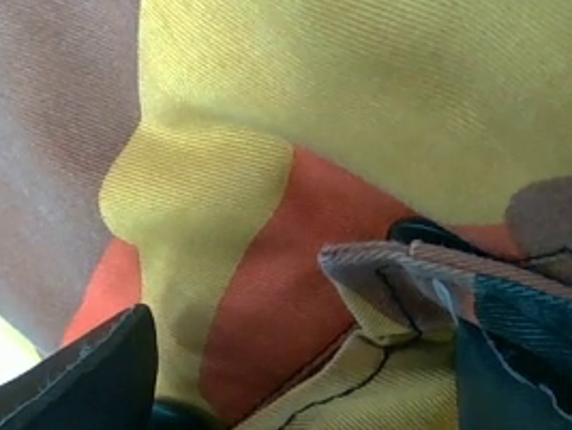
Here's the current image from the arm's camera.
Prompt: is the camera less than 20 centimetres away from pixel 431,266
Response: Yes

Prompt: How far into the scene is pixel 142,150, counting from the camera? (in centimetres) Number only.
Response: 13.6

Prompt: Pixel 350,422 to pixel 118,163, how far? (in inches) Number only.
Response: 2.2

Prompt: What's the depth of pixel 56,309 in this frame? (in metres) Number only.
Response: 0.177

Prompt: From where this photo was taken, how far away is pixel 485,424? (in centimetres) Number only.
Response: 11.6

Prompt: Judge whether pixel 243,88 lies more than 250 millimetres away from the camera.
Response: No

